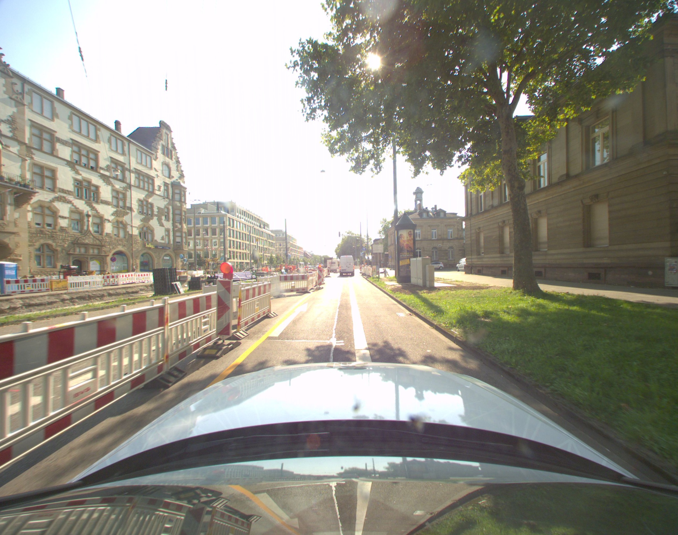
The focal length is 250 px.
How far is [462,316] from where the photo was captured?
6178 mm

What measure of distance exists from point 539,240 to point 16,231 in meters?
40.5

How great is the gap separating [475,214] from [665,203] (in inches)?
530

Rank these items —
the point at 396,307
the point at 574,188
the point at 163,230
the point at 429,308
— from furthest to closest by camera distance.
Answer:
the point at 163,230, the point at 574,188, the point at 396,307, the point at 429,308

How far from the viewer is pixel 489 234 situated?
21144 mm

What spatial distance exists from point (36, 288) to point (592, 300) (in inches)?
1254

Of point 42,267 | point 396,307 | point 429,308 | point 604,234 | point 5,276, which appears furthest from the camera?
point 42,267

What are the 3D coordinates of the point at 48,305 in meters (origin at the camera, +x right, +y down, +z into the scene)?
(-16.18, 2.16, 13.91)

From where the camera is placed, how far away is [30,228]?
74.7 feet

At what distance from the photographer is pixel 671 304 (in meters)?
6.37

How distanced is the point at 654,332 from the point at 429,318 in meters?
3.83

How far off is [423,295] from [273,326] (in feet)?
20.8

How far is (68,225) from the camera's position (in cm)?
2593

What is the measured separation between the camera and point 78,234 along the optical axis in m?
26.9

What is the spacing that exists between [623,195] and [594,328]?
1054cm

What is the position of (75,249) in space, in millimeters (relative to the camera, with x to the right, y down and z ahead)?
(-28023, -1726, 26512)

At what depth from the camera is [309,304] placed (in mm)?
9818

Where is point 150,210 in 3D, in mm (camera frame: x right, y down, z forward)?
(-28352, -8060, 37120)

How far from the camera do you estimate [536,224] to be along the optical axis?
53.0 ft

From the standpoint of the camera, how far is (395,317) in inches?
286

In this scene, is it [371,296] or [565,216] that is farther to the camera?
[565,216]

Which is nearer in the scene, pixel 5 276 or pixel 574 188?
pixel 574 188

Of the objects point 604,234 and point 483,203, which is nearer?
point 604,234
